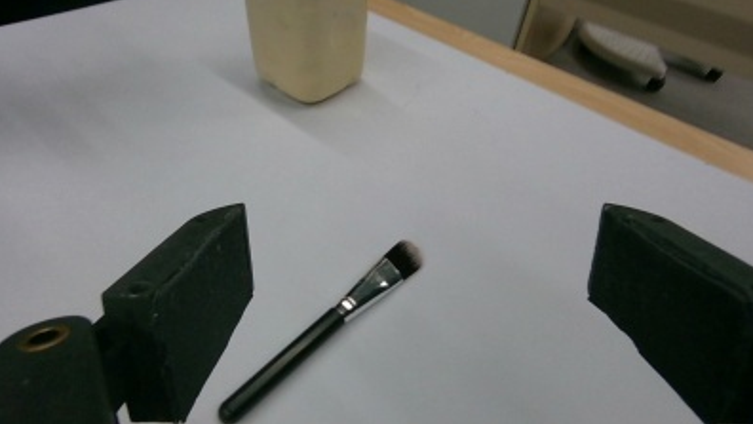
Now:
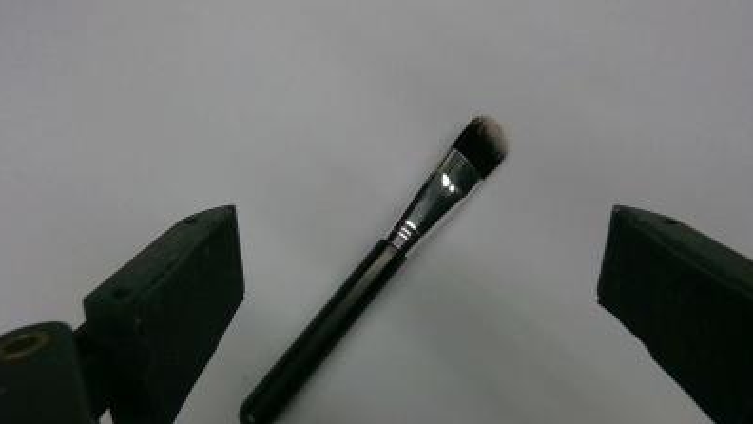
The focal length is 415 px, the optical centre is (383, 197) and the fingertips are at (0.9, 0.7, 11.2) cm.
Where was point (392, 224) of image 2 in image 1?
[339, 299]
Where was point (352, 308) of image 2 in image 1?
[302, 351]
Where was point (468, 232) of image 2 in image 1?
[394, 311]
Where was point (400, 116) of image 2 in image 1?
[352, 237]
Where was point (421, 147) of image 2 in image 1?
[362, 258]
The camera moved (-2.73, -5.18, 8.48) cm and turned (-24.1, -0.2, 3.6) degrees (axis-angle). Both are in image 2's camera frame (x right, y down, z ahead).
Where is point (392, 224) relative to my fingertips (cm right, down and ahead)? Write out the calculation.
Same point in image 1: (339, 299)
Lens distortion: small
With the camera's turn undone = (339, 299) rotated by (24.1, 0.2, -3.6) degrees = (342, 124)
Shift in y = 124 - 224 = -100 px
Pixels from centre = 124 - 197 = -73 px
Depth = (focal length * move down - pixels from centre * move ahead) / shift = (415 * (-5.18) - (-73) * 8.48) / (-100) = (-2149.7 - (-619.04)) / (-100) = -1530.66 / (-100) = 15.3 cm
Right of the camera = (x - centre x) * depth / focal length = (392 - 383) * 15.3 / 415 = 0.3 cm
Down from the camera = (y - centre y) * depth / focal length = (224 - 197) * 15.3 / 415 = 1.0 cm
From the fingertips = (right, down, depth) - fingertips = (0.3, 1.0, 15.3) - (0.9, 0.7, 11.2) = (-0.6, 0.3, 4.1) cm
Between the fingers? no
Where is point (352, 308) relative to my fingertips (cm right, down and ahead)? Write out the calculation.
Same point in image 1: (302, 351)
Lens distortion: small
With the camera's turn undone = (302, 351) rotated by (24.1, 0.2, -3.6) degrees = (312, 174)
Shift in y = 174 - 308 = -134 px
Pixels from centre = 174 - 197 = -23 px
Depth = (focal length * move down - pixels from centre * move ahead) / shift = (415 * (-5.18) - (-23) * 8.48) / (-134) = (-2149.7 - (-195.04)) / (-134) = -1954.66 / (-134) = 14.6 cm
Right of the camera = (x - centre x) * depth / focal length = (352 - 383) * 14.6 / 415 = -1.1 cm
Down from the camera = (y - centre y) * depth / focal length = (308 - 197) * 14.6 / 415 = 3.9 cm
From the fingertips = (right, down, depth) - fingertips = (-1.1, 3.9, 14.6) - (0.9, 0.7, 11.2) = (-2.0, 3.2, 3.4) cm
Between the fingers? no
